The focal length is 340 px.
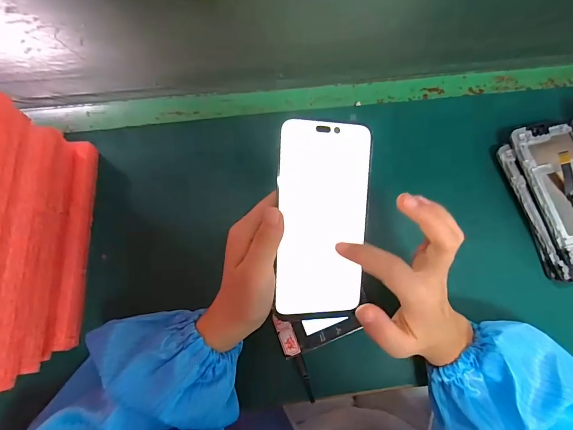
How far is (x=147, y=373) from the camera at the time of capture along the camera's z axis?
0.267 m

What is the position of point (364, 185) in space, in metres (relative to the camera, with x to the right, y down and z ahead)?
(0.065, -0.023, 0.273)

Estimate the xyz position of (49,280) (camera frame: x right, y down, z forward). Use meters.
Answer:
(-0.202, 0.058, 0.323)

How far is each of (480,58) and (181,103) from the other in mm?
708

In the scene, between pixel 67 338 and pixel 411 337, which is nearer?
pixel 411 337

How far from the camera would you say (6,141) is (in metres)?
0.279

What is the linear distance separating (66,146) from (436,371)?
1.315 feet

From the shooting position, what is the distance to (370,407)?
497 mm

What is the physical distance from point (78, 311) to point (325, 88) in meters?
0.355

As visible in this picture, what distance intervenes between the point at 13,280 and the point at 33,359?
0.068 m

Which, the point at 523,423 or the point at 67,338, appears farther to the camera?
the point at 67,338

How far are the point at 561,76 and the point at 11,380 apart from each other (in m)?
0.626

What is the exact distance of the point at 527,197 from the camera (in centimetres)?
34.4

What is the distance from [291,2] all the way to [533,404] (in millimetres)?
826

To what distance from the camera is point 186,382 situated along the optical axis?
0.267 m

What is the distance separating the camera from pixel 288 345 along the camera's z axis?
1.004 ft

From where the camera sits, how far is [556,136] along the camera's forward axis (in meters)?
0.354

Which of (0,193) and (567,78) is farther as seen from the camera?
(567,78)

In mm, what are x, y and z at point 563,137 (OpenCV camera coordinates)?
(311, -86, 354)

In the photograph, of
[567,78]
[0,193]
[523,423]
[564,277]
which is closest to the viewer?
[523,423]

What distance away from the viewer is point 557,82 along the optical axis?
39.7 cm

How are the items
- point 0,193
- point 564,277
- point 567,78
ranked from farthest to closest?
point 567,78
point 564,277
point 0,193

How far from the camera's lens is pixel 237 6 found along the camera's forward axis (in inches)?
32.40
